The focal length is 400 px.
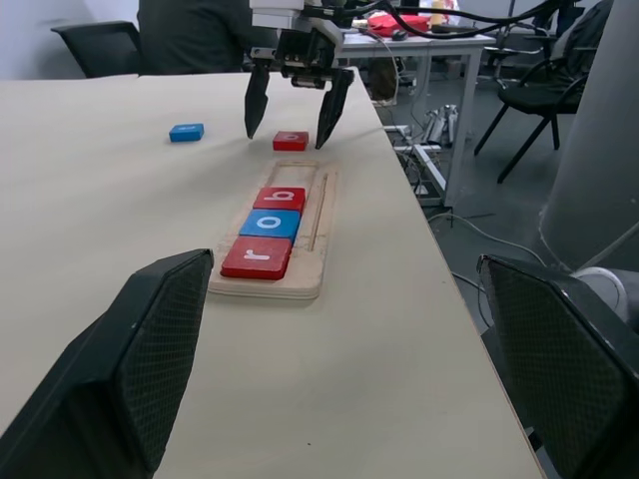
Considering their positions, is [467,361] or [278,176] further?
[278,176]

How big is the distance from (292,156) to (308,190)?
0.089m

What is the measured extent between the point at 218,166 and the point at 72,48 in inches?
33.85

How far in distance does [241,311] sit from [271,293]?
0.74 inches

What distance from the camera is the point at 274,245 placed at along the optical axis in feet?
0.762

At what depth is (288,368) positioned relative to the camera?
0.179 m

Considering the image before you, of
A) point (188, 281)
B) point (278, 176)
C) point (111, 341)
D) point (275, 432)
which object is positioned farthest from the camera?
point (278, 176)

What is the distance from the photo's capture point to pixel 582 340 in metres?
0.065

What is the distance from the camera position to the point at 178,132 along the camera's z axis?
1.375 ft

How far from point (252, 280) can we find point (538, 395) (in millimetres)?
163

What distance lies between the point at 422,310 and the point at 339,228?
9.9 centimetres

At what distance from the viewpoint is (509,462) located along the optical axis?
0.470 feet

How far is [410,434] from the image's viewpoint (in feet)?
0.496

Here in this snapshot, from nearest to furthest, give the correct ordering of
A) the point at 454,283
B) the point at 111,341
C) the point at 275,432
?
the point at 111,341 → the point at 275,432 → the point at 454,283

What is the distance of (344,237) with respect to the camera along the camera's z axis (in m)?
0.275

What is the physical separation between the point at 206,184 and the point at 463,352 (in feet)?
0.850

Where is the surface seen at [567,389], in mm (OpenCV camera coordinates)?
(44, 26, 68)

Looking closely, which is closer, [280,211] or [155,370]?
[155,370]

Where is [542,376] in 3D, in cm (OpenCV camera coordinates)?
(4.3, 2.6, 7.5)

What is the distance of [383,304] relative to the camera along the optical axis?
0.213 meters

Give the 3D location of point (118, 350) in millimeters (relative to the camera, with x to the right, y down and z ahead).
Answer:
(-31, 17, 59)

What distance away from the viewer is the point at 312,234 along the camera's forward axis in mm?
256

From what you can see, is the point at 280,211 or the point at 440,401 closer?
the point at 440,401
